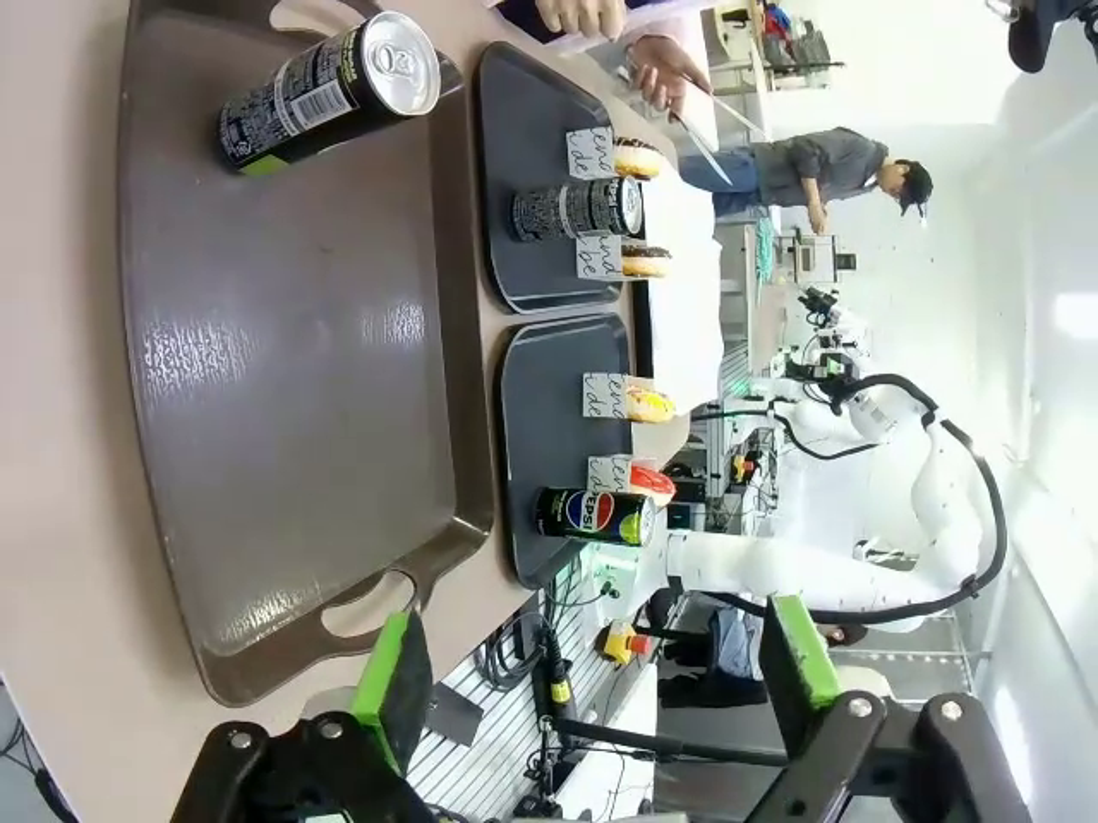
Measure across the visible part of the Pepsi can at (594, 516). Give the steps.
Real size ≈ 4.9 cm
Edges: (592, 540), (597, 492)
Size in the image = √((597 - 592)² + (540 - 492)²) = 48 px
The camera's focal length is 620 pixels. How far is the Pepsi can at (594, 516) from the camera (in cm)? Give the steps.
Distance = focal length × real size / size in the image = 620 × 4.9 / 48 = 63.3 cm
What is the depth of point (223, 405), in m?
0.295
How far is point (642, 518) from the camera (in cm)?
64.2
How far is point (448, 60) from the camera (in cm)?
42.1
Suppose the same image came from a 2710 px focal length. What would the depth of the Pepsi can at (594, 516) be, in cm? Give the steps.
Distance = focal length × real size / size in the image = 2710 × 4.9 / 48 = 276.6 cm
